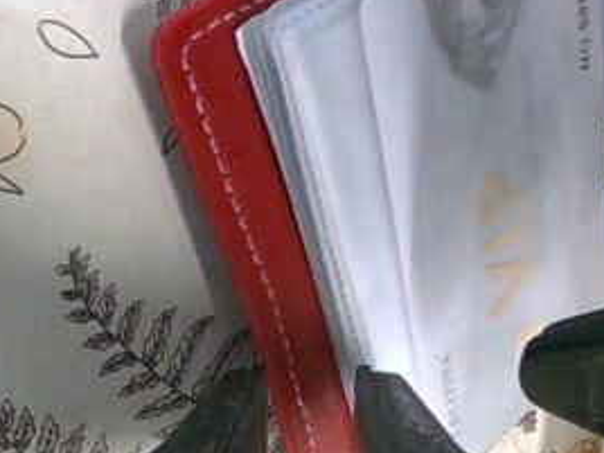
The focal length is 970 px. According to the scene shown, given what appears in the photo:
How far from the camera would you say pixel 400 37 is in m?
0.142

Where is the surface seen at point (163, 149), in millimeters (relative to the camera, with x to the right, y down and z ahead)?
(-18, -10, 131)

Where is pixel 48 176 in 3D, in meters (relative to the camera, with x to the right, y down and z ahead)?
(-0.031, -0.006, 0.122)

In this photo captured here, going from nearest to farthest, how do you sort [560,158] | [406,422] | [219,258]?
[406,422], [219,258], [560,158]

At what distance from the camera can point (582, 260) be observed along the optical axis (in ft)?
0.593

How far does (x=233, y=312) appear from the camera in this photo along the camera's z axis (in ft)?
0.479

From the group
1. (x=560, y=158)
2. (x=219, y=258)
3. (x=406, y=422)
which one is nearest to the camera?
(x=406, y=422)

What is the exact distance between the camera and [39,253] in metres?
0.123

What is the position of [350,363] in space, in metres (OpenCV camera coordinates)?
(0.008, 0.022, 0.151)

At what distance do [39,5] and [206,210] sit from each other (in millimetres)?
35

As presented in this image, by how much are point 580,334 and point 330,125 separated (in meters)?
0.045

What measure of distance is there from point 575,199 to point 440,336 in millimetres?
38

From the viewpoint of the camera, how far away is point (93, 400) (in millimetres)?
134

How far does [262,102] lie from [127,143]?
19 mm

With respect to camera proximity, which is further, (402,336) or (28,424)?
(402,336)

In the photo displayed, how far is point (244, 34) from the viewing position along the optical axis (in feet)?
0.412

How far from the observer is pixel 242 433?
0.120 m

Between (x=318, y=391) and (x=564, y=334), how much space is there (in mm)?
40

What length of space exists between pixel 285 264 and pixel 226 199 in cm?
1.4

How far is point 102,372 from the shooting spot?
13.4cm

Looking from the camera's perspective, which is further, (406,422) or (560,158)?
(560,158)

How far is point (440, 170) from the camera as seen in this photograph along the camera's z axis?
6.02 inches
